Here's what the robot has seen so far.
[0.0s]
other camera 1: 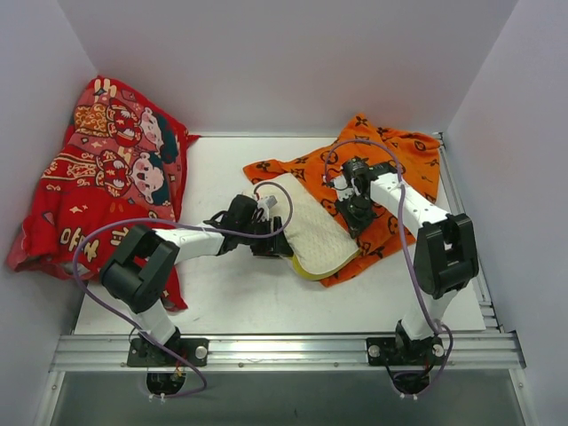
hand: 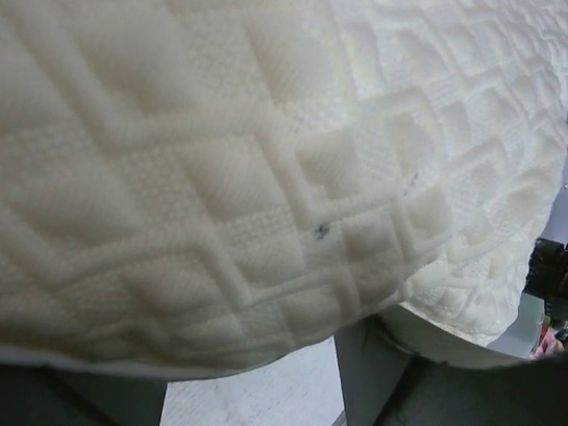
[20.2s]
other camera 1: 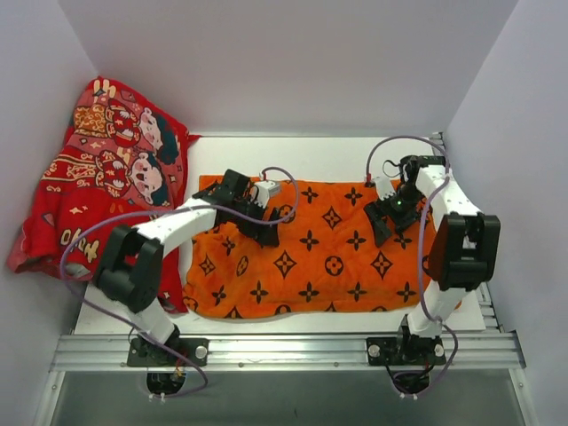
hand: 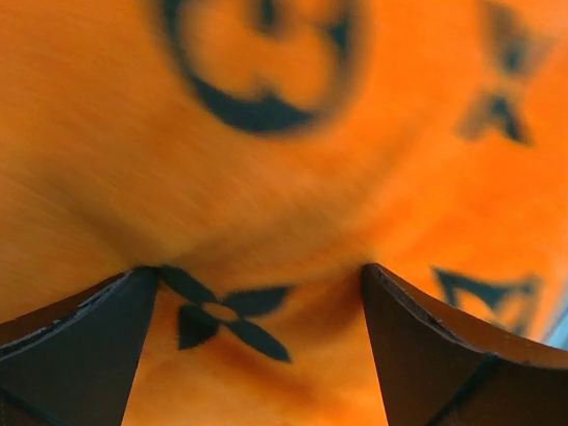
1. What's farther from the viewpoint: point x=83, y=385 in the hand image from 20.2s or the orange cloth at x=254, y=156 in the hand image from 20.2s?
The orange cloth at x=254, y=156 in the hand image from 20.2s
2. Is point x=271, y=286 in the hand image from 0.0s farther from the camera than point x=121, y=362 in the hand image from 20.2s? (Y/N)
N
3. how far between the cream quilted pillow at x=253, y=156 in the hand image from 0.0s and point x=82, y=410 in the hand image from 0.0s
~5.3 cm
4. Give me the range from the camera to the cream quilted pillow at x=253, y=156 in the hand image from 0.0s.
~6.0 cm
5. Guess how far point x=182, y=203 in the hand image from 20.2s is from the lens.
~12.7 cm
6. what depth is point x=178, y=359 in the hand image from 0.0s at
~6.9 cm
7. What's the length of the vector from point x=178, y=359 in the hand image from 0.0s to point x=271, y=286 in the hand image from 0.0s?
~2.1 cm
